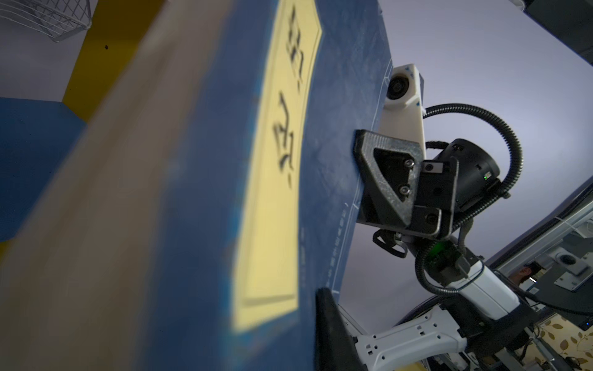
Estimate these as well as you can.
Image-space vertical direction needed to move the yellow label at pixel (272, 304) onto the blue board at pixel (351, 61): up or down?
up

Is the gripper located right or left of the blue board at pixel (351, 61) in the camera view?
left

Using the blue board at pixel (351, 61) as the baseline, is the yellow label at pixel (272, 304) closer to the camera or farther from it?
closer

